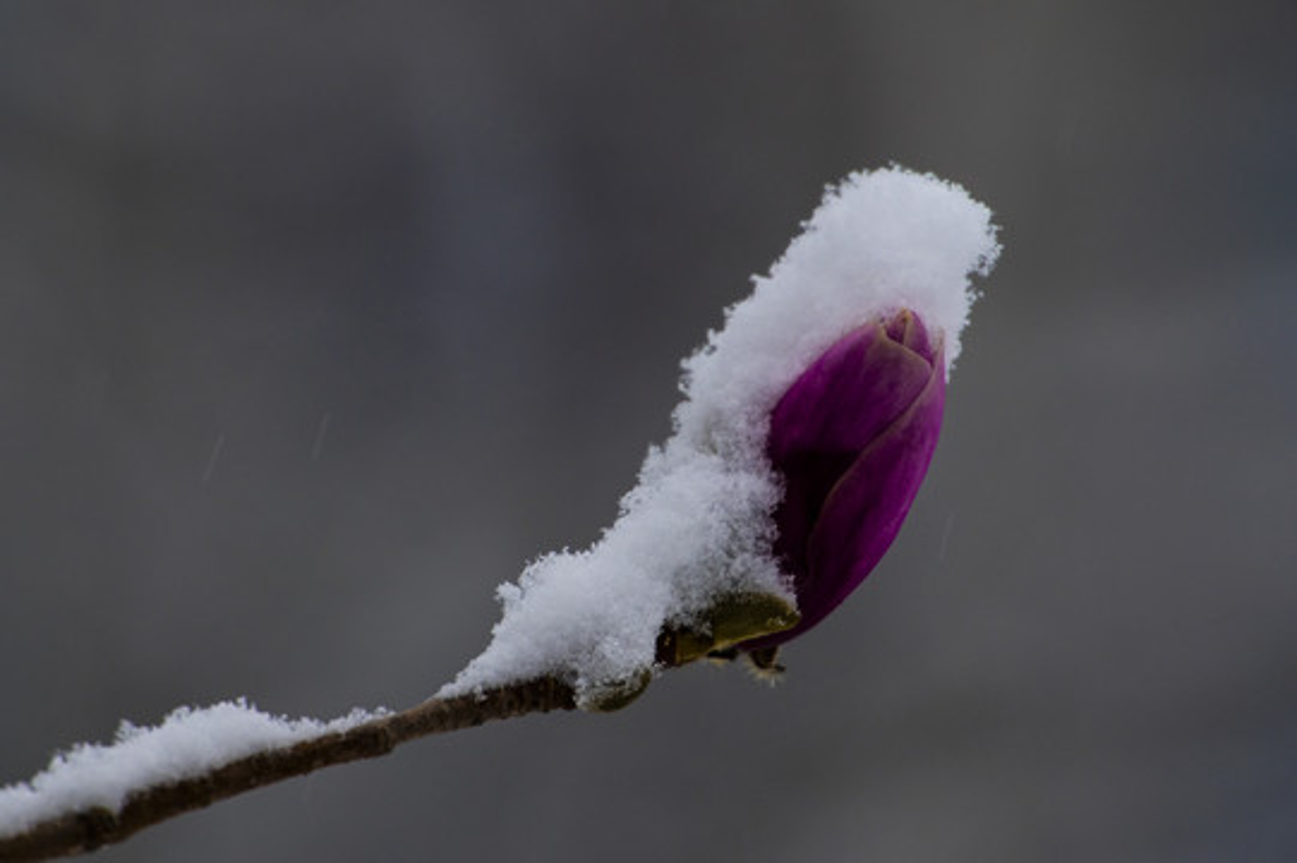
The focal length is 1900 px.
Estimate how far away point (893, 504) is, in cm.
27.2
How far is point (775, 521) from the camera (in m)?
0.276
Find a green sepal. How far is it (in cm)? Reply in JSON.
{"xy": [727, 626], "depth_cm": 26.6}
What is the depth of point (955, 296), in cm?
28.8
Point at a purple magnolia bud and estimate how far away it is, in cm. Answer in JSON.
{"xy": [852, 459], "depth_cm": 27.2}
